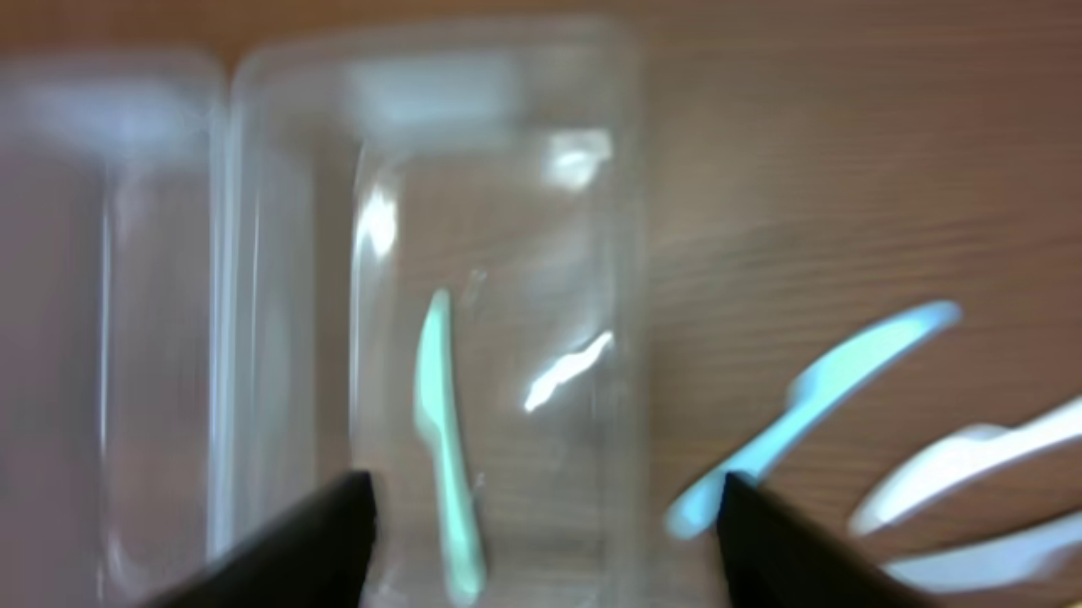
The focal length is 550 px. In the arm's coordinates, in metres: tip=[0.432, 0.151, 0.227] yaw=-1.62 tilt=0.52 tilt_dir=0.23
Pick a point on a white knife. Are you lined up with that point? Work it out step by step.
White knife: pixel (971, 453)
Where the gripper would land: (600, 385)
Gap right in the picture ~ 0.199 m
Gap up in the picture ~ -0.032 m
Picture right, in the arm's axes = (cos(yaw), sin(yaw)) = (cos(-1.62), sin(-1.62)) = (-0.049, -0.999)
Picture up, in the arm's axes = (-sin(yaw), cos(yaw)) = (0.999, -0.049)
Move = gap right * picture right + gap up * picture up = 0.199 * (-0.049, -0.999) + (-0.032) * (0.999, -0.049) = (-0.042, -0.197) m
New position = tip + move = (0.432, 0.151) + (-0.042, -0.197) = (0.390, -0.046) m
Length of the move = sqrt((-0.042)**2 + (-0.197)**2) = 0.201 m
Lined up (within 0.02 m)? 0.201 >= 0.02, so no
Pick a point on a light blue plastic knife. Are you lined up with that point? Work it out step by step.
Light blue plastic knife: pixel (842, 370)
Where the gripper would land: (600, 385)
Gap right in the picture ~ 0.136 m
Gap up in the picture ~ 0.011 m
Picture right, in the arm's axes = (cos(yaw), sin(yaw)) = (cos(-1.62), sin(-1.62)) = (-0.049, -0.999)
Picture up, in the arm's axes = (-sin(yaw), cos(yaw)) = (0.999, -0.049)
Move = gap right * picture right + gap up * picture up = 0.136 * (-0.049, -0.999) + 0.011 * (0.999, -0.049) = (0.004, -0.136) m
New position = tip + move = (0.432, 0.151) + (0.004, -0.136) = (0.436, 0.015) m
Length of the move = sqrt(0.004**2 + (-0.136)**2) = 0.136 m
Lined up (within 0.02 m)? 0.136 >= 0.02, so no
